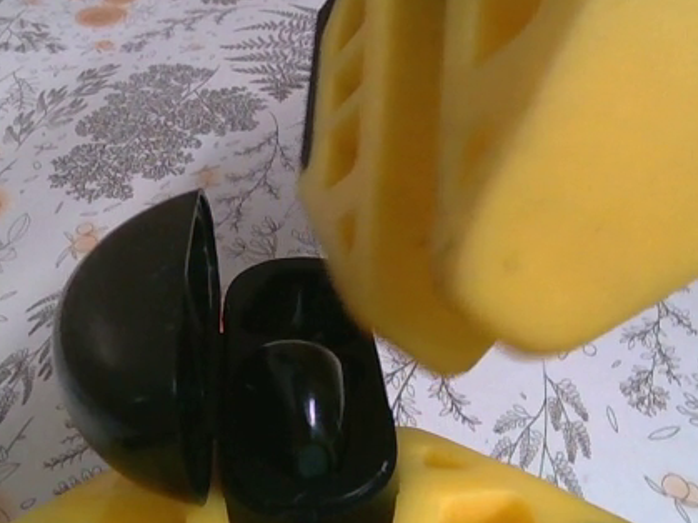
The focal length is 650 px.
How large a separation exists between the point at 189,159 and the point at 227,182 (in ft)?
0.10

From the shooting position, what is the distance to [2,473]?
21.7cm

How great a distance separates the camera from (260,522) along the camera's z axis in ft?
0.22

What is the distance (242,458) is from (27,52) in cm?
45.8

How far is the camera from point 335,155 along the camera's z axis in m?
0.09

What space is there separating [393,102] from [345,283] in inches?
0.95

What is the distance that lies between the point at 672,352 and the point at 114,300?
10.58 inches

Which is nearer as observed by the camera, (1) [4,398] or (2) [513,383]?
(1) [4,398]

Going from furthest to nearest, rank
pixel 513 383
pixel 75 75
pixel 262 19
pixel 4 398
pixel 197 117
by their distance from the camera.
pixel 262 19
pixel 75 75
pixel 197 117
pixel 513 383
pixel 4 398

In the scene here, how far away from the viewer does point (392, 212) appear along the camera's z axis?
0.08 meters

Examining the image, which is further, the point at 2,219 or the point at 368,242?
the point at 2,219

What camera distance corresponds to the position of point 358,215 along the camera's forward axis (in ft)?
0.26

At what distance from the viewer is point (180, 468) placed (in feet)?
0.21

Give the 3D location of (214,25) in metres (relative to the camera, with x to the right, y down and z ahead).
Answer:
(-0.105, -0.183, 0.489)

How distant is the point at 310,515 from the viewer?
0.219 ft

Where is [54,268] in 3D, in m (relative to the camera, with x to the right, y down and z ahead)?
(-0.135, 0.004, 0.288)

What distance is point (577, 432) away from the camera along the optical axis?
25.1cm

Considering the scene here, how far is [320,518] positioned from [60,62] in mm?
445

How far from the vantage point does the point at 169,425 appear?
61 mm

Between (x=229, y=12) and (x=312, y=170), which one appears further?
(x=229, y=12)

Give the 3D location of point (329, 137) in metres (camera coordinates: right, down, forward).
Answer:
(-0.003, -0.018, 0.094)

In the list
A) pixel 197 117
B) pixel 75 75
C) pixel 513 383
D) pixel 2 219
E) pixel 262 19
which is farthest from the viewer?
pixel 262 19

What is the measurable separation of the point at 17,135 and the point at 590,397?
1.081 feet
